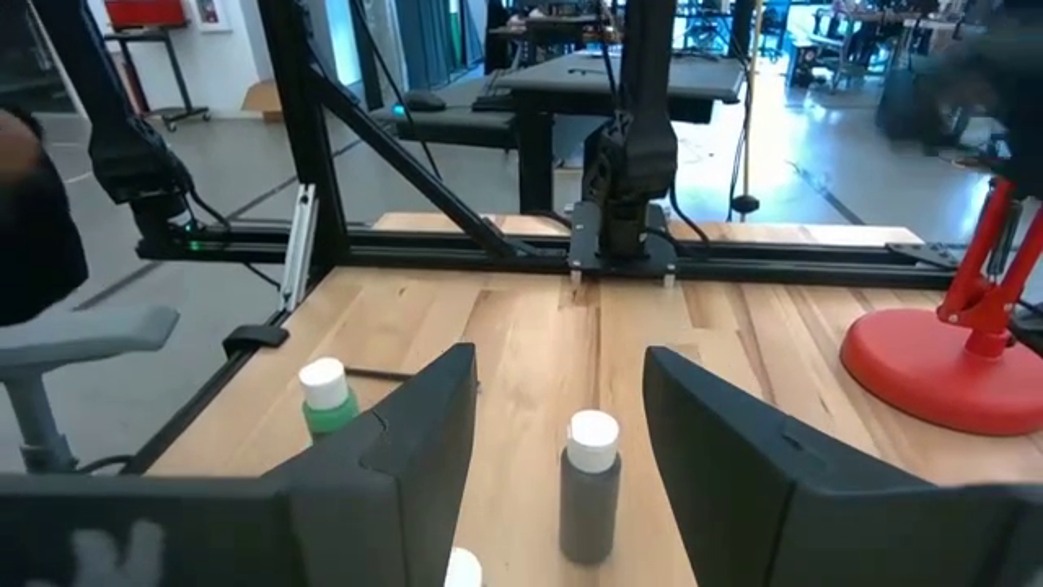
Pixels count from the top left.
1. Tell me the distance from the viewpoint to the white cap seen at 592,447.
Approx. 0.27m
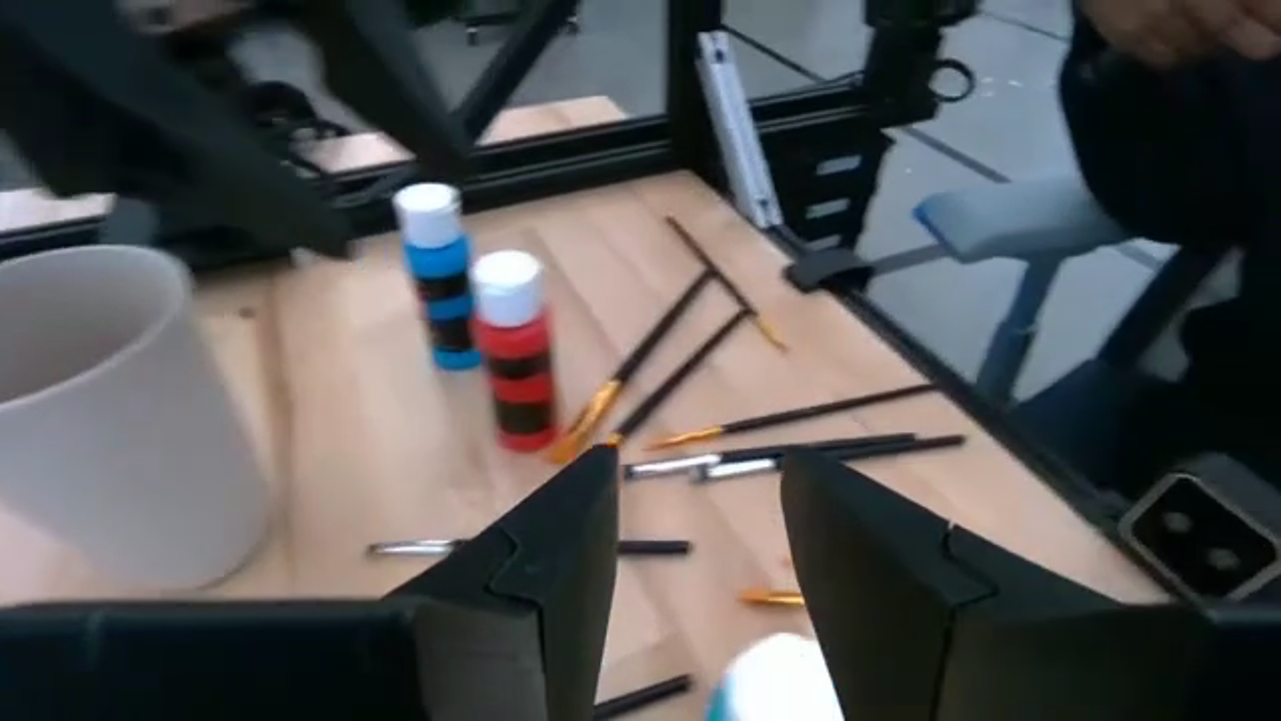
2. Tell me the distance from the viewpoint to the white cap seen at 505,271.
Approx. 0.27m
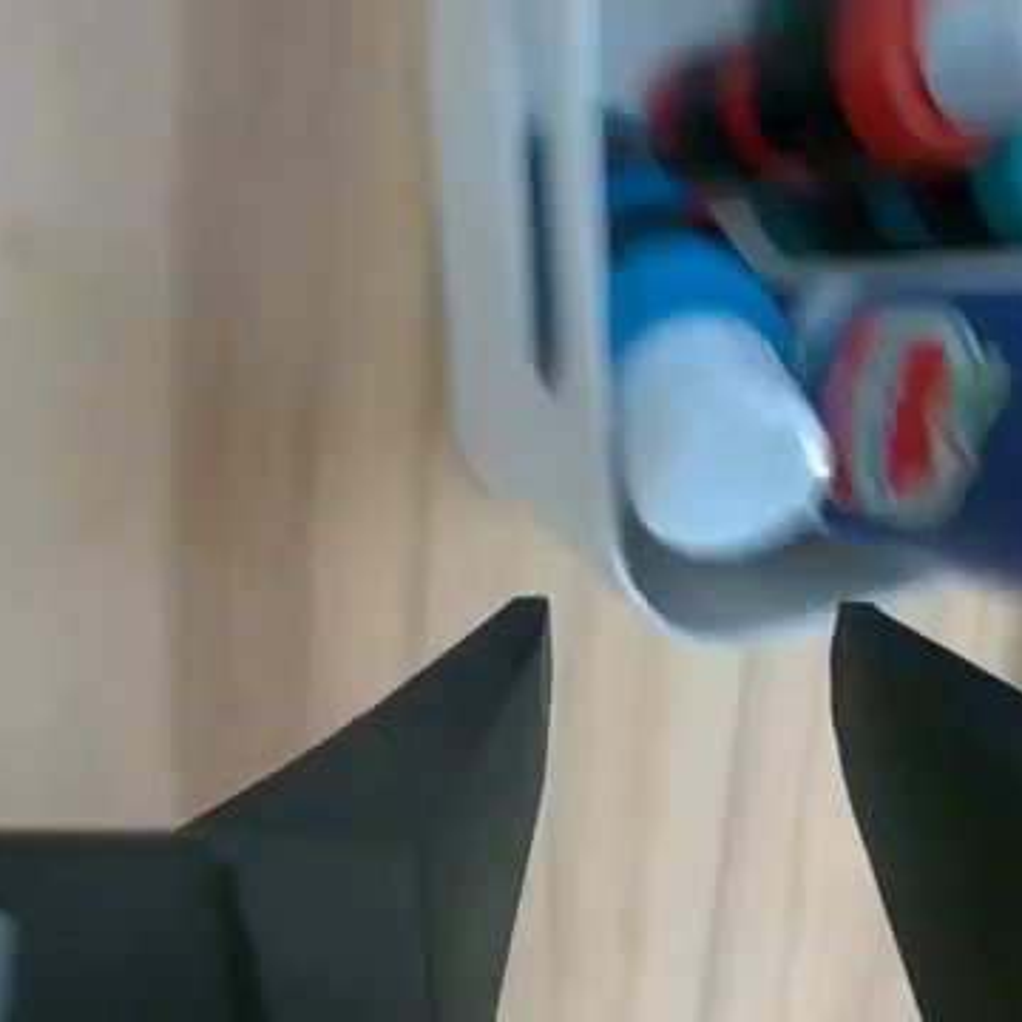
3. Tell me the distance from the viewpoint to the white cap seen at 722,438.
Approx. 0.12m
